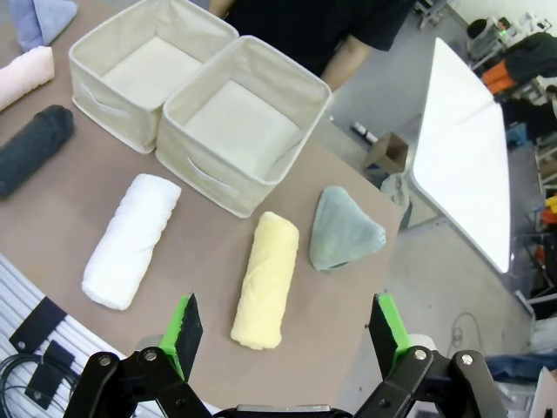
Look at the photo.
Reading the scene right to left like a line of text, which comes first, the yellow roll at (262, 305) or the white roll at (120, 259)?
A: the yellow roll
B: the white roll
Answer:
A: the yellow roll
Which would a vertical shutter slit moving right-to-left across the frame expose last, the yellow roll at (262, 305) or the white roll at (120, 259)?
A: the yellow roll
B: the white roll
Answer:
B: the white roll
